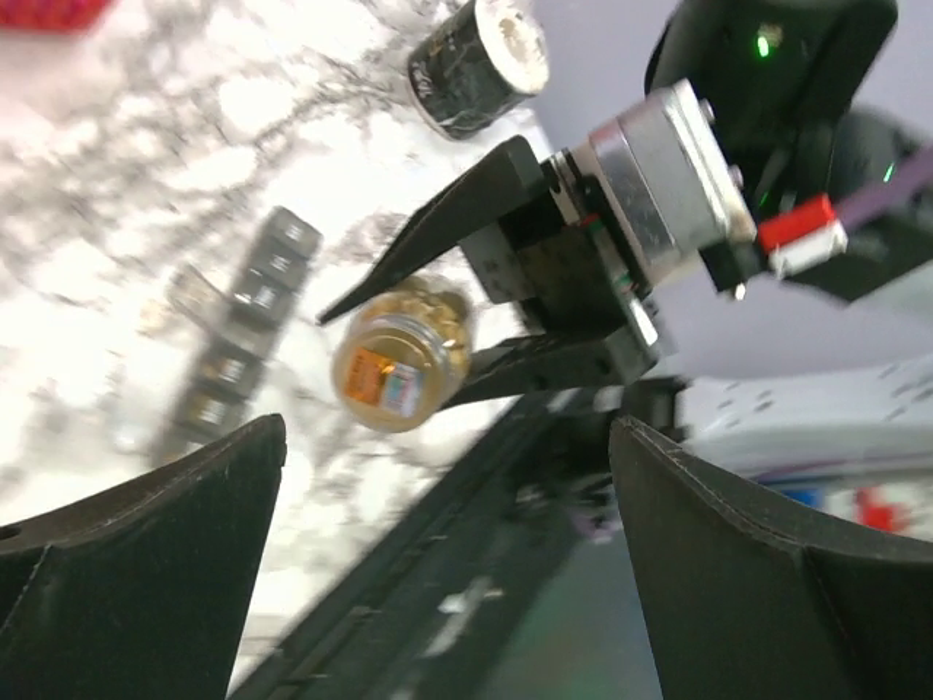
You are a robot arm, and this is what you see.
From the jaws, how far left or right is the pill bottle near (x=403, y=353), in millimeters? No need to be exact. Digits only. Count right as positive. -16
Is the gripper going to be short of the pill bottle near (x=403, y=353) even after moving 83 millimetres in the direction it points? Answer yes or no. No.
